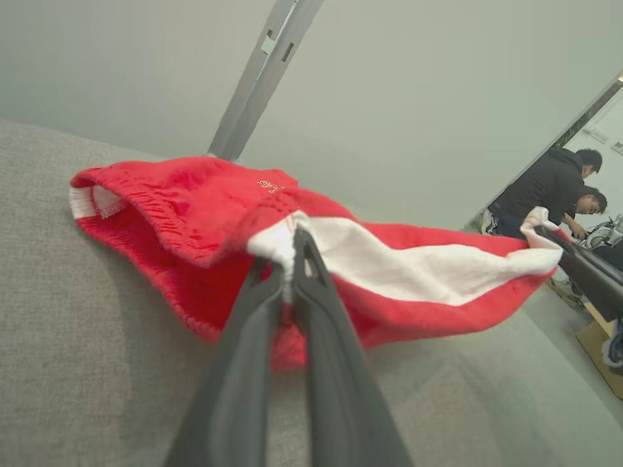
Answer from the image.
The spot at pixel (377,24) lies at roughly 61.2 cm from the camera.
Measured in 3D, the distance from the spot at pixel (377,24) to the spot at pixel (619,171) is 330.6 cm.
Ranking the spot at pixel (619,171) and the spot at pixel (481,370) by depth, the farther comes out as the spot at pixel (619,171).
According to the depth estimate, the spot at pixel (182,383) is 15.7 cm from the camera.
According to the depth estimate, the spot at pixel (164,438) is 13.6 cm from the camera.
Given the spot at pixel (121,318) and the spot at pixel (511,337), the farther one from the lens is the spot at pixel (511,337).
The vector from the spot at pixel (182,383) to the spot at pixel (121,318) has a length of 4.8 cm.
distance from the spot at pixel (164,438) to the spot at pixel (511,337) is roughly 49.8 cm
